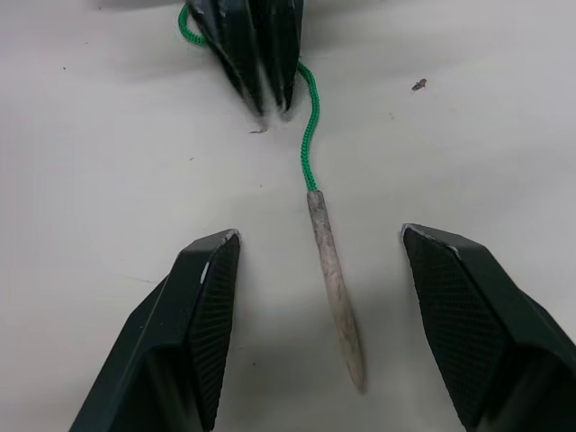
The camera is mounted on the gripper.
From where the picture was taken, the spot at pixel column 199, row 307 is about 6.4 cm away.
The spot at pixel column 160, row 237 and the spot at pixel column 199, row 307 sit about 3.9 cm from each other.
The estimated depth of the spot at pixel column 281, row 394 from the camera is 8.4 cm.
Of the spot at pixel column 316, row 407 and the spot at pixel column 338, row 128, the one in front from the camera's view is the spot at pixel column 316, row 407.
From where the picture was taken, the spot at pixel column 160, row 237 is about 9.7 cm away.
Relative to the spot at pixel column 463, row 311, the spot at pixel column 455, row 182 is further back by 3.5 cm.
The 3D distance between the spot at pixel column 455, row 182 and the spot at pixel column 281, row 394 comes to 7.9 cm.
